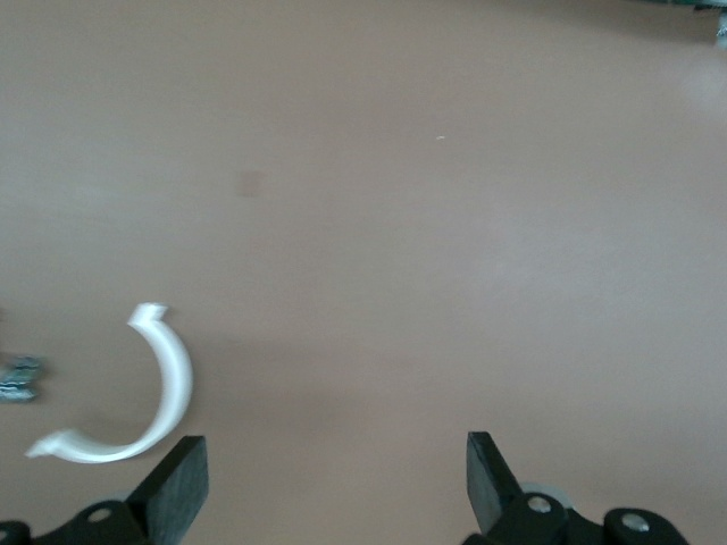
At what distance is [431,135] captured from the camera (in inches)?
19.05

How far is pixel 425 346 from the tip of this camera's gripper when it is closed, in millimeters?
324

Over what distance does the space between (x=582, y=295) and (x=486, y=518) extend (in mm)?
411

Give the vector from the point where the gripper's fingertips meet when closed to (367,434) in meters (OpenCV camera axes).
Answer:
(0.011, 0.108, 0.313)

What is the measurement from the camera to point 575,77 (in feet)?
1.589

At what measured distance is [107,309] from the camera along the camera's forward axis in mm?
481

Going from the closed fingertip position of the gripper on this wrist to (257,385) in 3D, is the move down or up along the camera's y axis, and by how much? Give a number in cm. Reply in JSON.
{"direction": "down", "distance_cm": 5.6}

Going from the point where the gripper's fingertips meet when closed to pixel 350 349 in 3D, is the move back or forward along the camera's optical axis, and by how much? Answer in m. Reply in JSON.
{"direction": "forward", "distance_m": 0.315}

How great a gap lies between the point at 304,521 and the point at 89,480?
9.45 inches

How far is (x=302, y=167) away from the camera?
1.587ft

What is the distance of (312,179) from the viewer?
483 mm

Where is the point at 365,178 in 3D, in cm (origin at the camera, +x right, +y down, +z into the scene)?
(-0.2, -10.8, 48.3)

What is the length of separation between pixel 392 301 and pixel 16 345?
416 mm

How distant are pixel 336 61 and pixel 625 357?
1.490ft

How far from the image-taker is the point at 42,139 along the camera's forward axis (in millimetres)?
485

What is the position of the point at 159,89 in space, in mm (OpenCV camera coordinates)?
(-231, -210, 486)

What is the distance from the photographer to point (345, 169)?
1.586ft

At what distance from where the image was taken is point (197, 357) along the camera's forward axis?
1.575ft

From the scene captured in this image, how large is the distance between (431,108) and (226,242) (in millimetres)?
269

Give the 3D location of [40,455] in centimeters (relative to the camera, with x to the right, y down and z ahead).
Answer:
(-35.7, 19.5, 47.7)

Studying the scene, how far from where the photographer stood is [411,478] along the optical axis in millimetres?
476

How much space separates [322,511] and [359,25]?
0.536 meters
